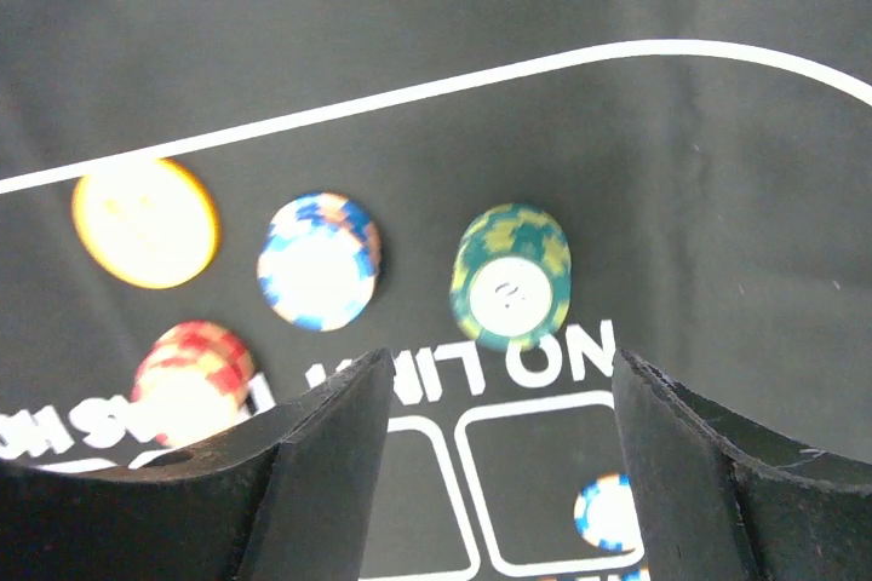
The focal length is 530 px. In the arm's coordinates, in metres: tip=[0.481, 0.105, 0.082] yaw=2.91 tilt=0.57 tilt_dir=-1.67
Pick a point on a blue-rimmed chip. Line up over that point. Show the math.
Blue-rimmed chip: pixel (603, 507)
Spot straight below the gripper: (508, 347)
Gap right in the picture ≈ 0.040 m
Gap up in the picture ≈ -0.086 m
Picture right, in the arm's axes = (cos(yaw), sin(yaw)) = (cos(2.91), sin(2.91)) = (-0.973, 0.230)
Picture up, in the arm's axes = (-sin(yaw), cos(yaw)) = (-0.230, -0.973)
Move = gap right × picture right + gap up × picture up = 0.040 × (-0.973, 0.230) + (-0.086) × (-0.230, -0.973) = (-0.019, 0.093) m
Goal = tip + move = (0.481, 0.105) + (-0.019, 0.093) = (0.462, 0.198) m
Distance to move = √((-0.019)² + 0.093²) = 0.095 m
Lined up before the move (within 0.02 m)? 0.095 ≥ 0.02, so no
